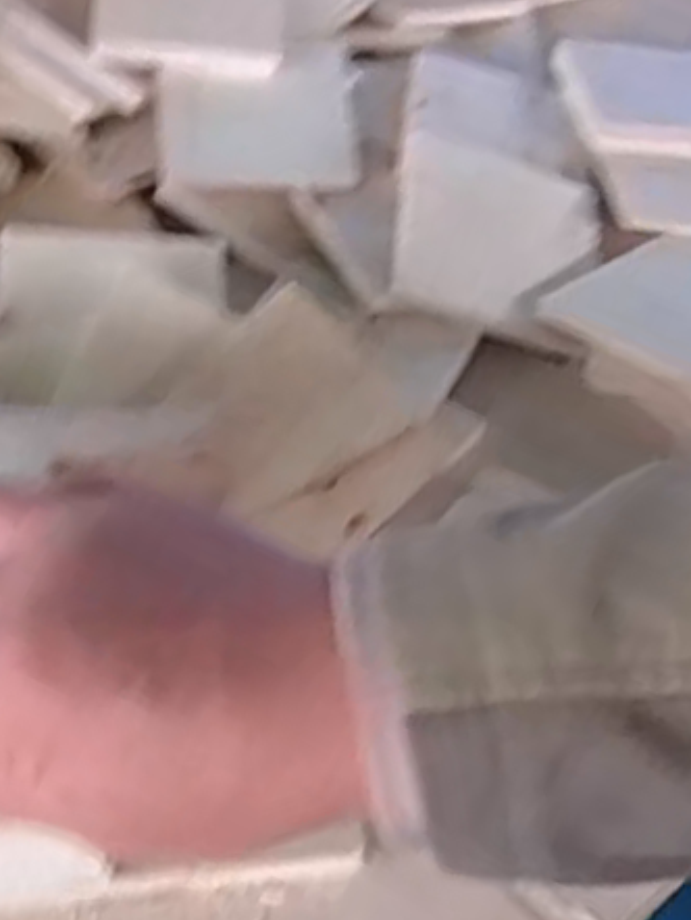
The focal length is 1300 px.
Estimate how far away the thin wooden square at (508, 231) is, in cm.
59.0
